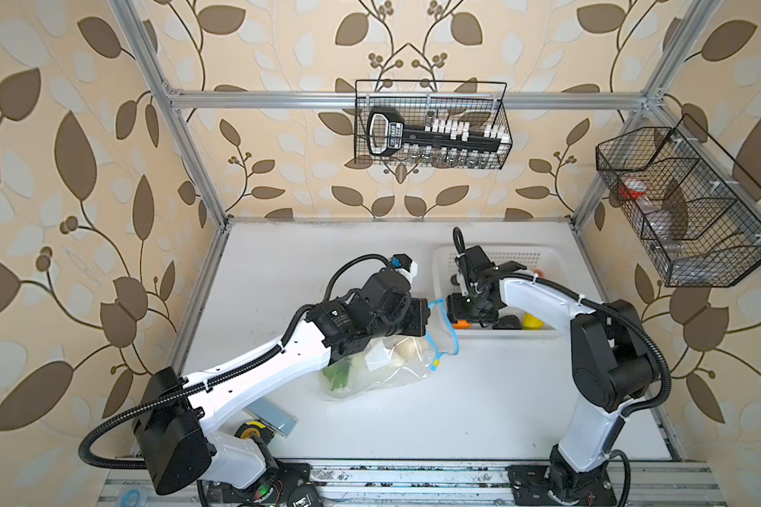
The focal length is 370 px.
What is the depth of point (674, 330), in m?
0.879
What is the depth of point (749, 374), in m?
0.691
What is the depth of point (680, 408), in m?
0.851
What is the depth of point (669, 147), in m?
0.837
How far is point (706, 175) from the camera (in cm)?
74.7
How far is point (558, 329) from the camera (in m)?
0.575
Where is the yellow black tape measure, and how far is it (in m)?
(251, 428), 0.797 m
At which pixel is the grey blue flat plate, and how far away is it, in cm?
(276, 418), 79.7 cm
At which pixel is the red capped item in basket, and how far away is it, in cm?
(635, 188), 82.0 cm
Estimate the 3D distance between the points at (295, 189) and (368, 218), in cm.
25.5
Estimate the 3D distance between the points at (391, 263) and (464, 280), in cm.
21.3
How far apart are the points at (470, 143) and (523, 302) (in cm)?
38.2
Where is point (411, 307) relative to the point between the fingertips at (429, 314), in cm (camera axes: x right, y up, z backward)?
-4.4, 2.4, 9.2
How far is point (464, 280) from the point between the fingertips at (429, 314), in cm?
11.5
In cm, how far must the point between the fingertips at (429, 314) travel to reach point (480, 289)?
11.6
